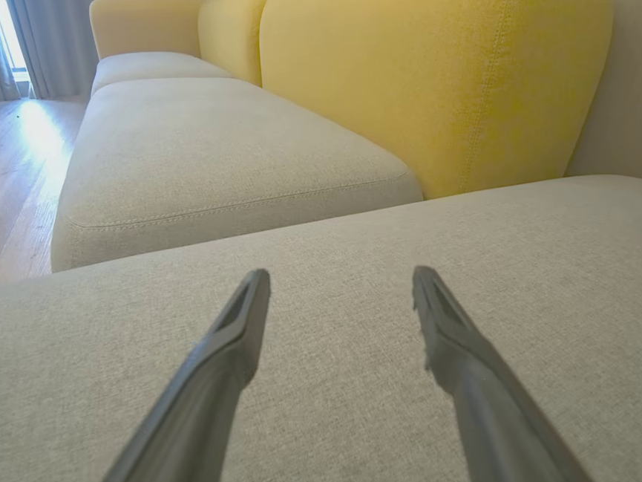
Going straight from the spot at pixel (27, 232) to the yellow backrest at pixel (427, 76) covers 1229 mm.
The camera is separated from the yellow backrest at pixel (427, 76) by 629 mm.
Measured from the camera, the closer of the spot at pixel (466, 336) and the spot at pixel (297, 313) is the spot at pixel (466, 336).
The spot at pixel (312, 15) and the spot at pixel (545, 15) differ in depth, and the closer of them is the spot at pixel (545, 15).
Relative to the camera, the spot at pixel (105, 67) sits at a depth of 1824 mm.
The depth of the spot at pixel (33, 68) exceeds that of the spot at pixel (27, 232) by 1709 mm.
